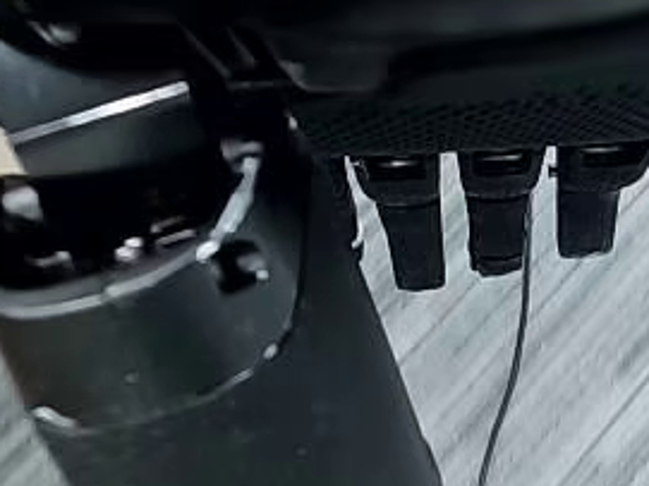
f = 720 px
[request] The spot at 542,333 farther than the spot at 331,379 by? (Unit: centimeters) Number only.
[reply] 47.9
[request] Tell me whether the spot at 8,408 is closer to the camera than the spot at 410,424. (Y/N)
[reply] N
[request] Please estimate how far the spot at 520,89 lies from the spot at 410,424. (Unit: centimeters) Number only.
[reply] 4.3
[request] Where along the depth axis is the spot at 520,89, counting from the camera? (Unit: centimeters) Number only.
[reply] 6.4
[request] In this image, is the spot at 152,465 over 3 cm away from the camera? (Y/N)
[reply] Y
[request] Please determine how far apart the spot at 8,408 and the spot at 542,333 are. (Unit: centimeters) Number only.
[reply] 41.0
